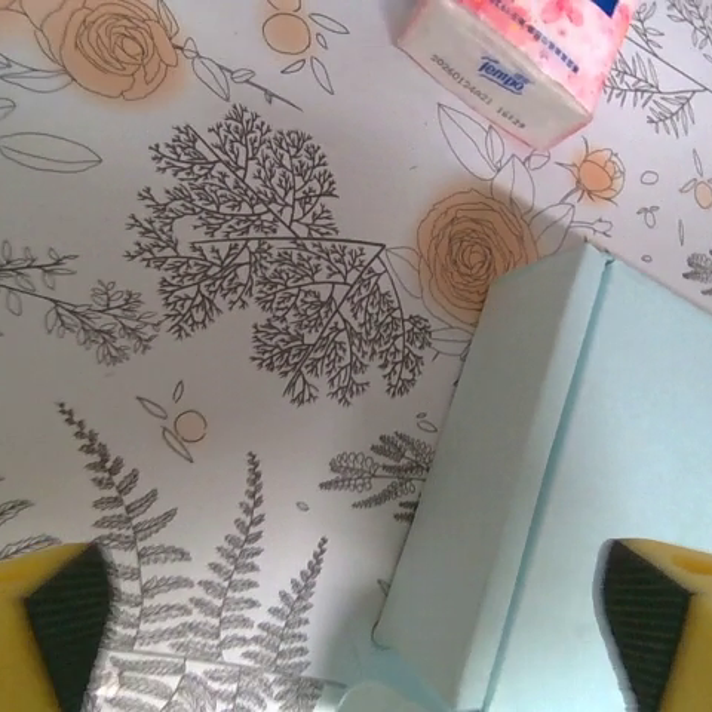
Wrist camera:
If a spotlight crossed the photo starting at the left edge, would it light the pale teal paper box at [613, 414] before or after lighting the centre? After.
If the gripper moved left, as seen from its wrist camera, would that carry it toward the pink tissue packet at [527, 63]? No.
